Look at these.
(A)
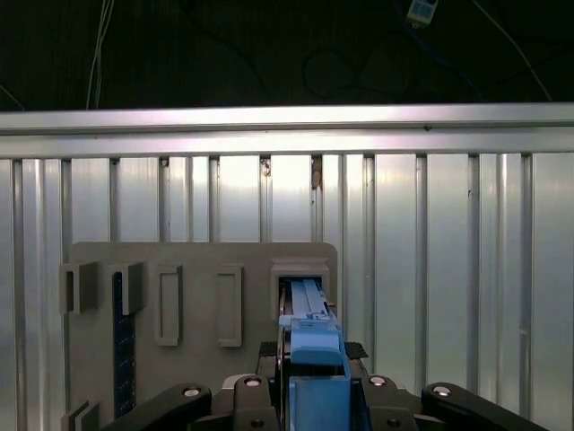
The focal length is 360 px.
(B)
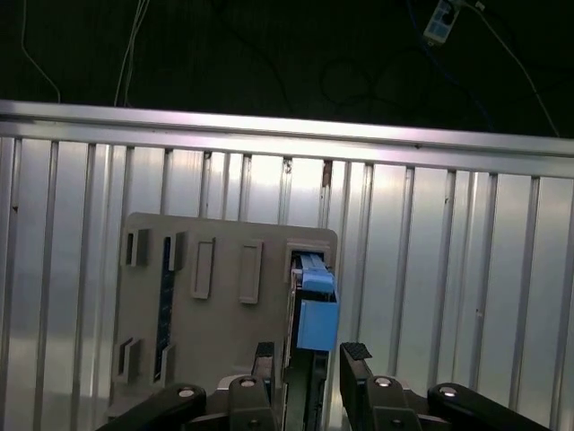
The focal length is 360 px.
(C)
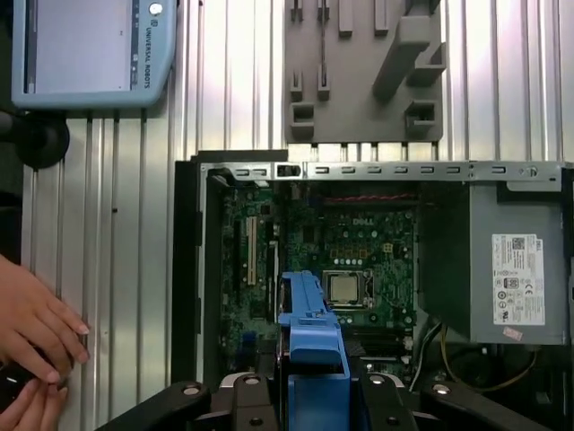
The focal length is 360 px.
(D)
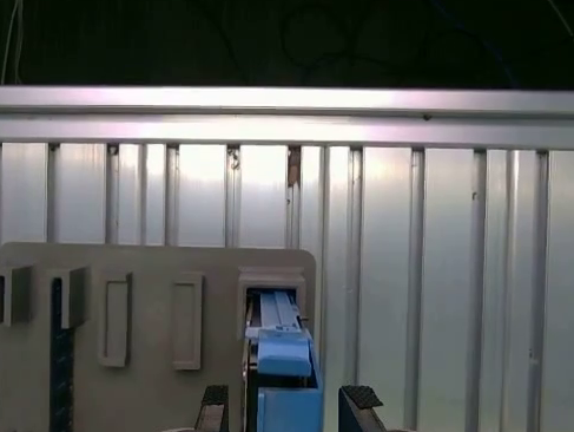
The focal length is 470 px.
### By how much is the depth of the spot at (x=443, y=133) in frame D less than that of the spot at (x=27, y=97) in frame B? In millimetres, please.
929

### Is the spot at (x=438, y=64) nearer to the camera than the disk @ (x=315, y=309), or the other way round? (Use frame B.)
disk @ (x=315, y=309)

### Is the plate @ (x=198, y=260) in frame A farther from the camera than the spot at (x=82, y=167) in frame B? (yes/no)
no

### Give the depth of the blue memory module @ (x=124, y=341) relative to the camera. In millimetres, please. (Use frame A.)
256

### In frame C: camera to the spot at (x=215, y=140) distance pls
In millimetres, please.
489

